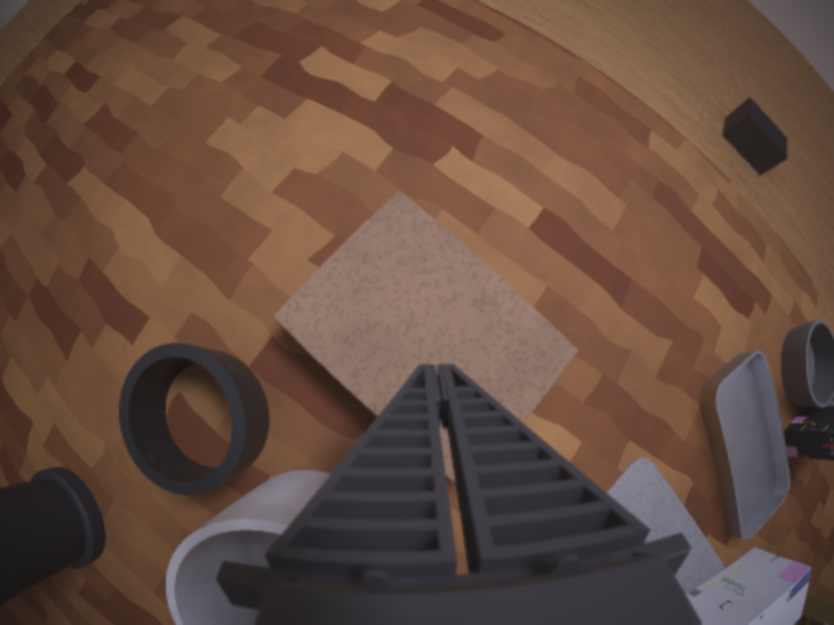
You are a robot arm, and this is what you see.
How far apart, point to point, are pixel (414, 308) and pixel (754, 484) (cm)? 38.2 cm.
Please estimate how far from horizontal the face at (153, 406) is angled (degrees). 90°.
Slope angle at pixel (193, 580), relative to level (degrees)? 90°.
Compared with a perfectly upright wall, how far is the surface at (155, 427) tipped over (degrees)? 0°.
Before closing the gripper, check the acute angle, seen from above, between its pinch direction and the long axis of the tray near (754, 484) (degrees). 68°.
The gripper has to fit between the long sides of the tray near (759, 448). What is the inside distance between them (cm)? 8.4 cm.
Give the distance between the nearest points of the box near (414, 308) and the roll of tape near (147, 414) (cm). 4.0 cm.
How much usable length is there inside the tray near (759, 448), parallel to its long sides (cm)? 16.8 cm.
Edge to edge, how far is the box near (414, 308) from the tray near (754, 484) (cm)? 15.0 cm.
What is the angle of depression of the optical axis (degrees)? 79°.
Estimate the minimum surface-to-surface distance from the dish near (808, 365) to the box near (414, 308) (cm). 28.6 cm.
